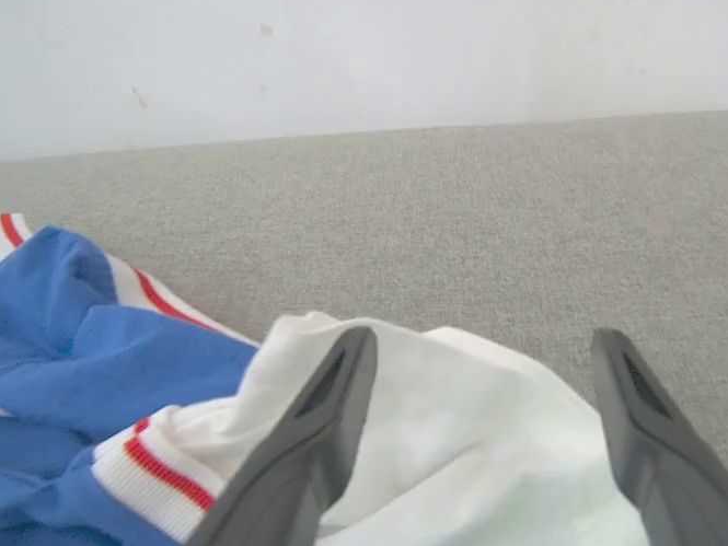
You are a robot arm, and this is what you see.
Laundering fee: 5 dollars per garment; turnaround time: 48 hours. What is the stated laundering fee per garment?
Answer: 5 dollars
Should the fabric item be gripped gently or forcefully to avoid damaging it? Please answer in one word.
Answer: Gently
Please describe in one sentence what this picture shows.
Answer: A blue and white garment with red-striped trim lies crumpled on a grey textured surface beside a pale wall, with two dark gripper fingers positioned over it.
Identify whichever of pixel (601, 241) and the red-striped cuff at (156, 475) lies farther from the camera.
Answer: pixel (601, 241)
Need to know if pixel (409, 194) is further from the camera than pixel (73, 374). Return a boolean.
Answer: True
